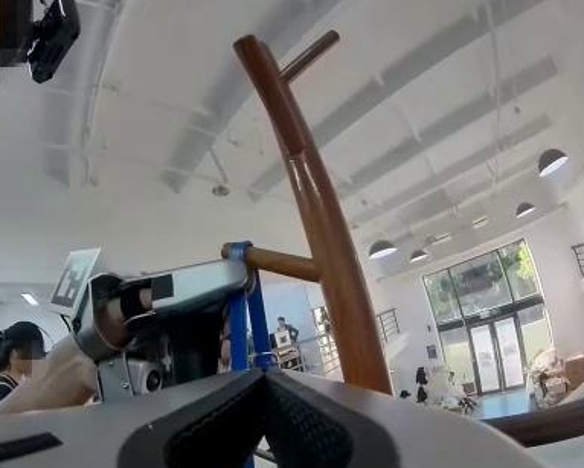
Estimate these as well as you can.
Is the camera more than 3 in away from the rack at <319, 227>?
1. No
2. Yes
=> 2
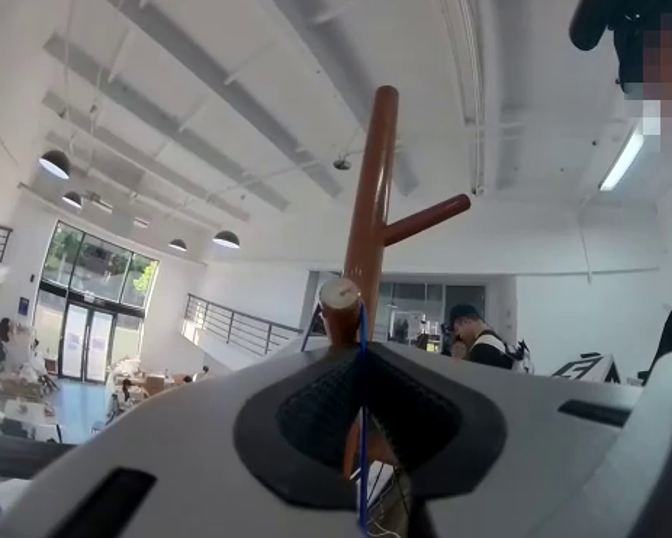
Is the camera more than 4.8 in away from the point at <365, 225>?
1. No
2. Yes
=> 2
